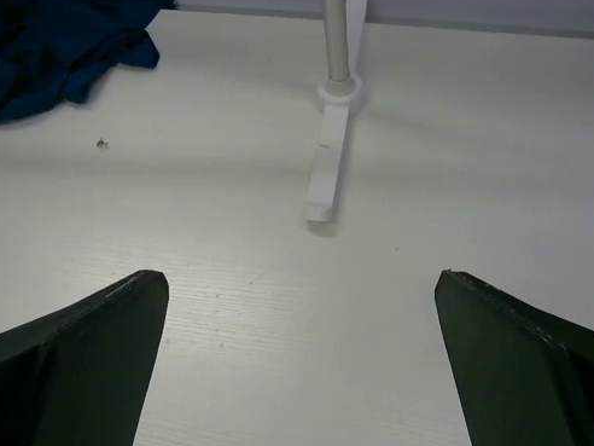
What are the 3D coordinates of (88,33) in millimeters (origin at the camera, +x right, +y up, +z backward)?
(-283, 258, -639)

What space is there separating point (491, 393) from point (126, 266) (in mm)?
455

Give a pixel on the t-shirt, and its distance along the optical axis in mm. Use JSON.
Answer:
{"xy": [27, 35], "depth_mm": 636}

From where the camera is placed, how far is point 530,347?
88mm

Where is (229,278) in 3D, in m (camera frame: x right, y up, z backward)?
(-0.068, -0.057, -0.489)

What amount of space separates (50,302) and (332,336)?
11.49 inches

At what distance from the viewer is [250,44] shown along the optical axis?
66.1 centimetres

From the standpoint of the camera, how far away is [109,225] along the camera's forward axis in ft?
1.743

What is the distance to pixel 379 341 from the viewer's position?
0.447 meters

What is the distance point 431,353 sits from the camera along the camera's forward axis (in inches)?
17.27

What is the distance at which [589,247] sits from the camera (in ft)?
1.573

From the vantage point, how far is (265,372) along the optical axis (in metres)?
0.440

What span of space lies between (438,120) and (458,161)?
0.063 metres

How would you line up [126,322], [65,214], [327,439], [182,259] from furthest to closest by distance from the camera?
[65,214], [182,259], [327,439], [126,322]

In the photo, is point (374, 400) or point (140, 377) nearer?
point (140, 377)

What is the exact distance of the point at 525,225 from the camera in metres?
0.497

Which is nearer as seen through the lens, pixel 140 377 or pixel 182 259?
pixel 140 377

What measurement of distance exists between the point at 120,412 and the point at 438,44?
642 mm
